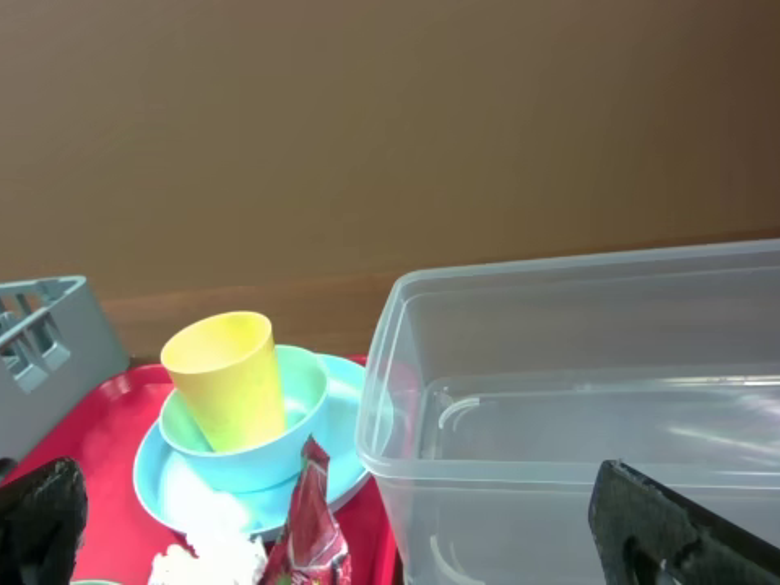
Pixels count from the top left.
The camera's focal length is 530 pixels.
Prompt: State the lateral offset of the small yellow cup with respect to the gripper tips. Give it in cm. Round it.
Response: 7 cm left

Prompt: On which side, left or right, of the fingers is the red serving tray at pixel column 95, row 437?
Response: Left

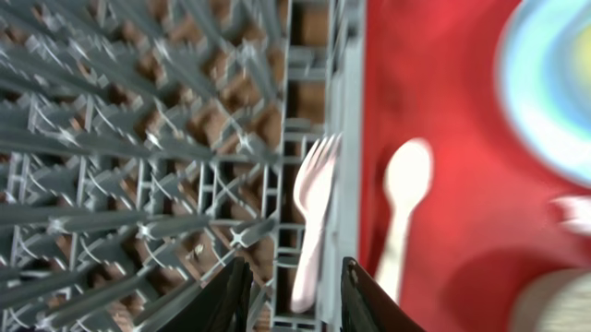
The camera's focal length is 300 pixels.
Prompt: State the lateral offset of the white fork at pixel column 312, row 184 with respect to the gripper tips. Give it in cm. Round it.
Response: 1 cm right

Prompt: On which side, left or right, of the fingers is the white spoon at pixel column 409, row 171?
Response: Right

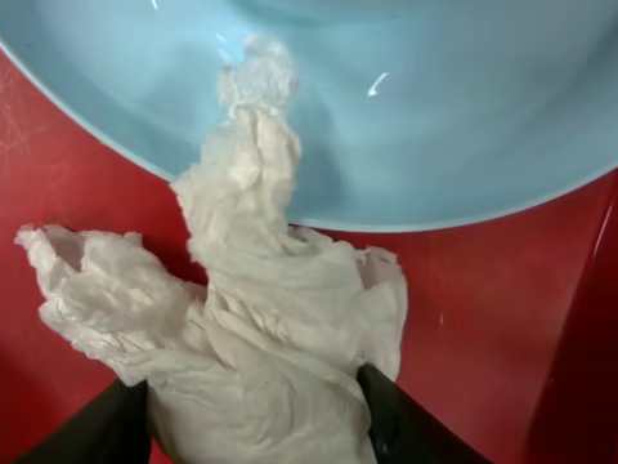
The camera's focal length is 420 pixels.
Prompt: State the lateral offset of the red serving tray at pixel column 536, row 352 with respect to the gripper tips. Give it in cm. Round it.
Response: 8 cm right

